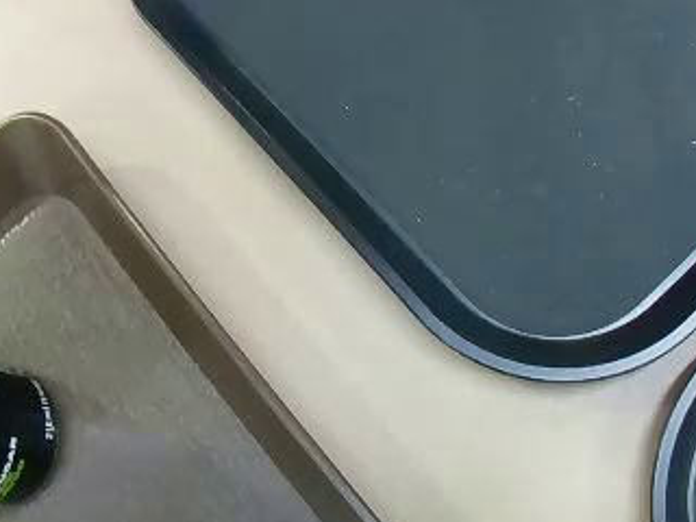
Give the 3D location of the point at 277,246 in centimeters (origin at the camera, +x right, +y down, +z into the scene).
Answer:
(-2.3, -0.5, 26.1)

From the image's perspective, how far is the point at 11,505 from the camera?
25.1cm

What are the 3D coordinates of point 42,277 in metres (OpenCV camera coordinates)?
(-0.110, 0.004, 0.270)

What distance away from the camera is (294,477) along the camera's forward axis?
0.781 feet

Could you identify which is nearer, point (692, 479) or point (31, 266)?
point (692, 479)

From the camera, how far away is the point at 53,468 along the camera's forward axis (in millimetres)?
252

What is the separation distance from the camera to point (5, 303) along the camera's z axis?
0.887 feet

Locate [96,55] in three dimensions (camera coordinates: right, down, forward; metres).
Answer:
(-0.097, -0.082, 0.291)

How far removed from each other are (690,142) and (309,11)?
0.141 m

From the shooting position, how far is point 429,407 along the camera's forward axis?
24.1 centimetres

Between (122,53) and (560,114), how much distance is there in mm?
163

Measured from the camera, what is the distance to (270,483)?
0.239 m

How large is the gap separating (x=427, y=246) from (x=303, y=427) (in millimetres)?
70

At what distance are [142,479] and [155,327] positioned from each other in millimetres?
51

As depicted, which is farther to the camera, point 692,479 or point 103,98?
point 103,98

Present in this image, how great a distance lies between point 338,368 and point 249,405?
0.101 feet

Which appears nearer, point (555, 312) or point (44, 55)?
point (555, 312)

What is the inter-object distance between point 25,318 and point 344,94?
5.45 inches

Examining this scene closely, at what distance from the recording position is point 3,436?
0.216 metres

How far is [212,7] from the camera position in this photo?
28.5 cm

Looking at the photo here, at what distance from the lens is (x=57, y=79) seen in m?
0.292
